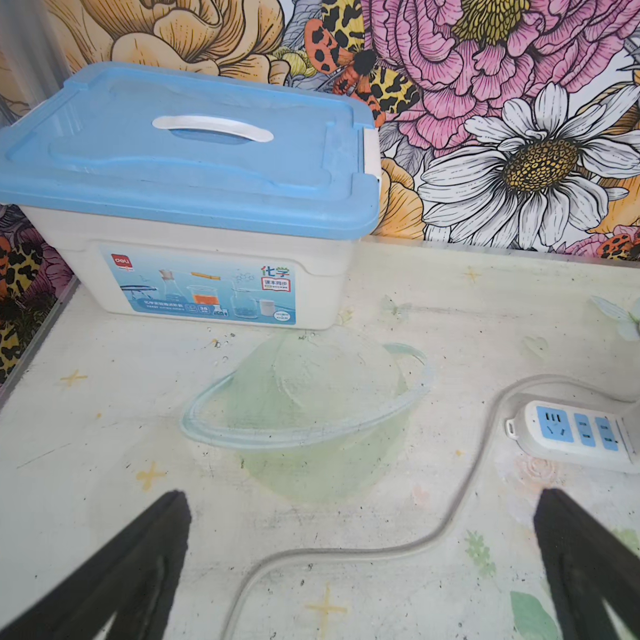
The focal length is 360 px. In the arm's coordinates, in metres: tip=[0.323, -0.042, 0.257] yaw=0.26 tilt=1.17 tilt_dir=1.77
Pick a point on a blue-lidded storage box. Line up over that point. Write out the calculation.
Blue-lidded storage box: at (198, 188)
Going straight down, the gripper lands at: (323, 592)
Error right in the image ≈ -0.131 m
Error up in the image ≈ 0.244 m
Image right, in the arm's axes = (cos(yaw), sin(yaw)) = (cos(0.26), sin(0.26)) = (0.966, 0.257)
Image up, in the arm's axes = (-sin(yaw), cos(yaw)) = (-0.257, 0.966)
Move = error right × image right + error up × image up = -0.131 × (0.966, 0.257) + 0.244 × (-0.257, 0.966) = (-0.189, 0.202) m
Target = tip + move = (0.323, -0.042) + (-0.189, 0.202) = (0.134, 0.160) m
Length of the move = √((-0.189)² + 0.202²) = 0.277 m
Lined up already (within 0.02 m)? 0.277 ≥ 0.02, so no
